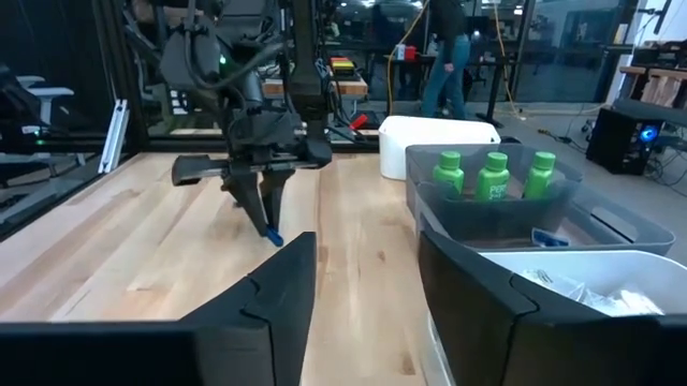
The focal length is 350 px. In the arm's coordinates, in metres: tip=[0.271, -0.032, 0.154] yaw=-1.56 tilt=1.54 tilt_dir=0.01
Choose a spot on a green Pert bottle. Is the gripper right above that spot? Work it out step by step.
Green Pert bottle: pixel (449, 175)
Where the gripper would land: below the picture
Offset right in the picture ≈ 0.115 m
Offset up in the picture ≈ 0.297 m
Picture right, in the arm's axes = (cos(yaw), sin(yaw)) = (cos(-1.56), sin(-1.56)) = (0.011, -1.000)
Picture up, in the arm's axes = (-sin(yaw), cos(yaw)) = (1.000, 0.011)
Move = offset right · picture right + offset up · picture up = 0.115 · (0.011, -1.000) + 0.297 · (1.000, 0.011) = (0.298, -0.112) m
Target = tip + move = (0.271, -0.032) + (0.298, -0.112) = (0.569, -0.144) m
Distance to move = √(0.298² + (-0.112)²) = 0.318 m
Lined up (within 0.02 m)? 0.318 ≥ 0.02, so no
